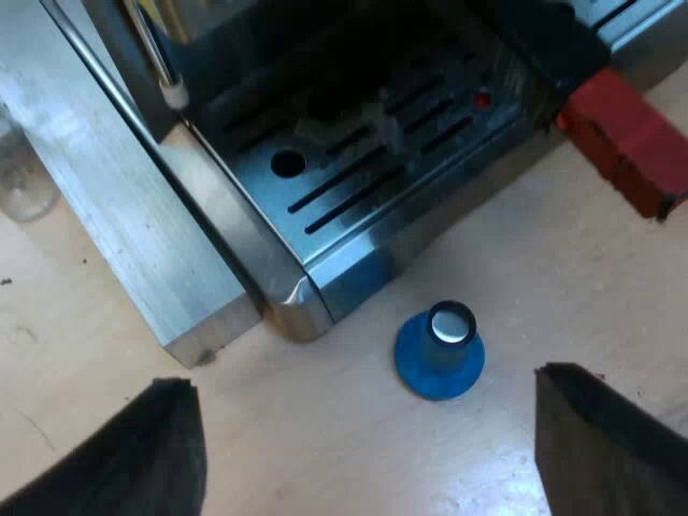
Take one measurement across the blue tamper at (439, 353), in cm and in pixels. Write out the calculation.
Physical span ~ 5.0 cm
Edges: (419, 313), (460, 394)
Apparent span = sqrt((460 - 419)**2 + (394 - 313)**2) = 91 px
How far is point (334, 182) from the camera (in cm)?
35.3
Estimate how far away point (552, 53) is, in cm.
21.0
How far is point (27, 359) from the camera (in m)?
0.38
